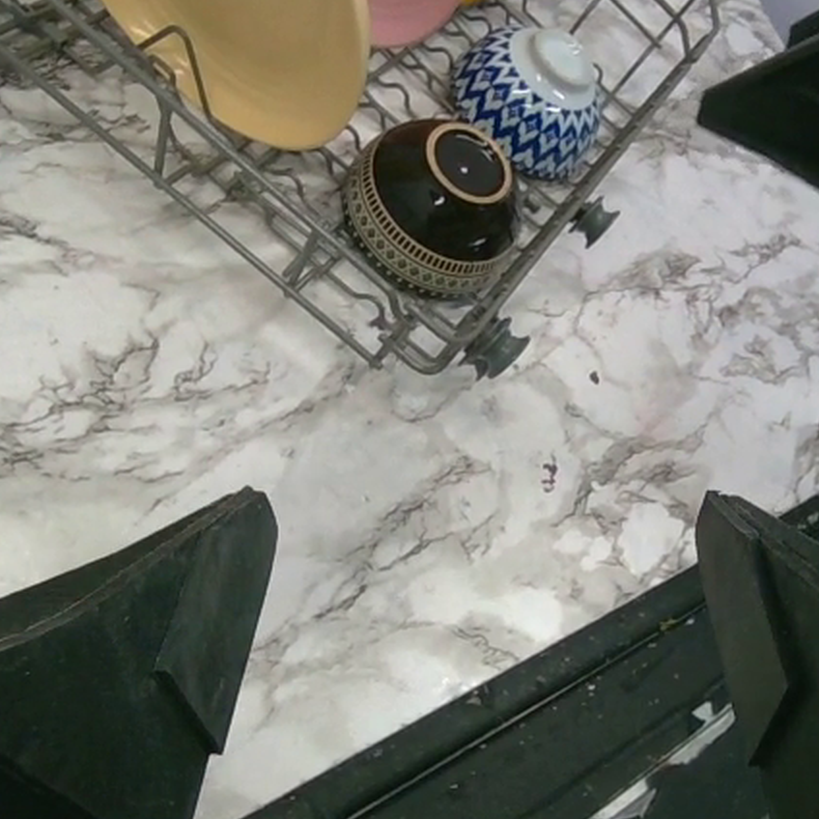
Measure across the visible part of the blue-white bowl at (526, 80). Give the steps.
True span ≈ 10.1 cm
Edges: (480, 43), (590, 146)
Apparent span = sqrt((590 - 480)^2 + (146 - 43)^2) = 151 px
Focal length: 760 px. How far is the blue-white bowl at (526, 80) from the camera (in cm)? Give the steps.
Distance = focal length * true span / apparent span = 760 * 10.1 / 151 = 50.8 cm
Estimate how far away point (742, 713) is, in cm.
12.8
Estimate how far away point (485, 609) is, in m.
0.42
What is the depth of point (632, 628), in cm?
46.1
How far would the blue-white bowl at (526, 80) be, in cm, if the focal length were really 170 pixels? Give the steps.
Distance = focal length * true span / apparent span = 170 * 10.1 / 151 = 11.4 cm
